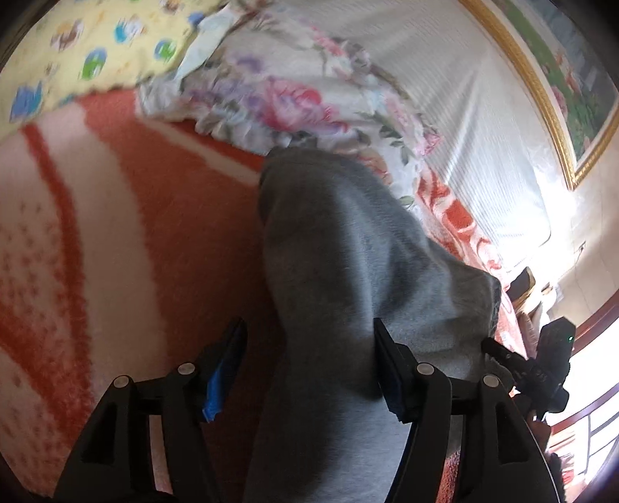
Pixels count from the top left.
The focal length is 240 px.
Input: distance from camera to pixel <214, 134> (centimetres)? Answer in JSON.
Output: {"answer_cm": 20.2}
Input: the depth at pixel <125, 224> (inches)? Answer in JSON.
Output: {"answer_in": 4.8}
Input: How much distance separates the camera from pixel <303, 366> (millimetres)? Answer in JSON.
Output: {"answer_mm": 87}
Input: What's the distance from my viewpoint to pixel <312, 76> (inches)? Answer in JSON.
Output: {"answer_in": 9.2}
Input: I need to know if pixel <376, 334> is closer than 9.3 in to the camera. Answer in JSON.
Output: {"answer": true}
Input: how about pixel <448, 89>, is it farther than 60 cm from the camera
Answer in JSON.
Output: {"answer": false}
